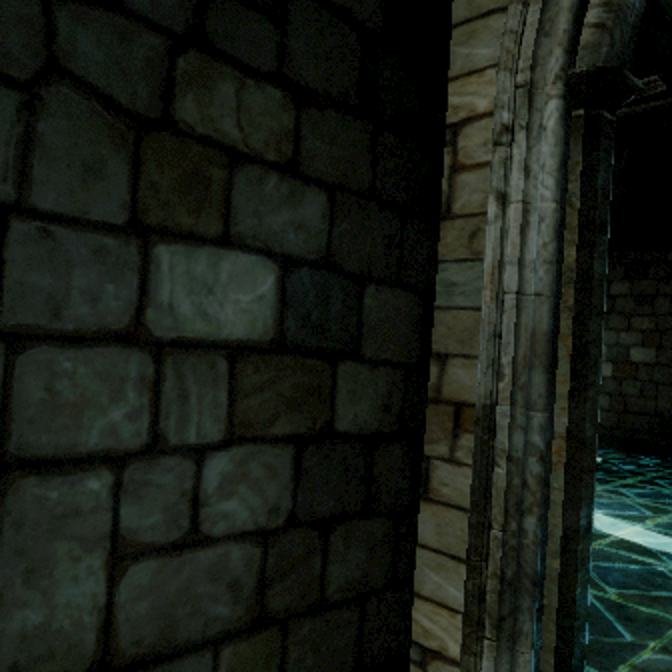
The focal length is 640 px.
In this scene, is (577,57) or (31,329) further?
(577,57)

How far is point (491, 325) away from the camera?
2.85 meters

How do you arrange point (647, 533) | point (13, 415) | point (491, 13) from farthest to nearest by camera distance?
1. point (647, 533)
2. point (491, 13)
3. point (13, 415)

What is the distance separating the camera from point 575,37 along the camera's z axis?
2.83m

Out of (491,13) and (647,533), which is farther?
(647,533)

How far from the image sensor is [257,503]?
2510 millimetres

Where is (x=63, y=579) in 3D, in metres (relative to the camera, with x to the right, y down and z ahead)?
(-0.84, 0.75, 2.03)

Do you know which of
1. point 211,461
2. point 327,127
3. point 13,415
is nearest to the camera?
point 13,415

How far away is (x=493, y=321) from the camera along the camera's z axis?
2852 millimetres

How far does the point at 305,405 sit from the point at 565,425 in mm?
1168

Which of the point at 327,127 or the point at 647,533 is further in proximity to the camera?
the point at 647,533

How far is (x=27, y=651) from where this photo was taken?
1967 mm

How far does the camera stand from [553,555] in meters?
2.84

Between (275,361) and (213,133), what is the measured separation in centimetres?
89

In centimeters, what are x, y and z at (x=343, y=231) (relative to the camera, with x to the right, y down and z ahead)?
(4, -46, 276)

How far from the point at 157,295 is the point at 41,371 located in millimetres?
439

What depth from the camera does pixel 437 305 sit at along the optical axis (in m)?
3.19

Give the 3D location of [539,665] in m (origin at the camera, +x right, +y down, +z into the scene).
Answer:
(0.90, 1.45, 2.85)

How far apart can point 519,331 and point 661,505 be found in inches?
264

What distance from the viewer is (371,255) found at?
2.89 m

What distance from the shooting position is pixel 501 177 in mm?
2859

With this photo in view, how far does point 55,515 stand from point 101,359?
49 centimetres

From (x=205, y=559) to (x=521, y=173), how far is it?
2.08 meters
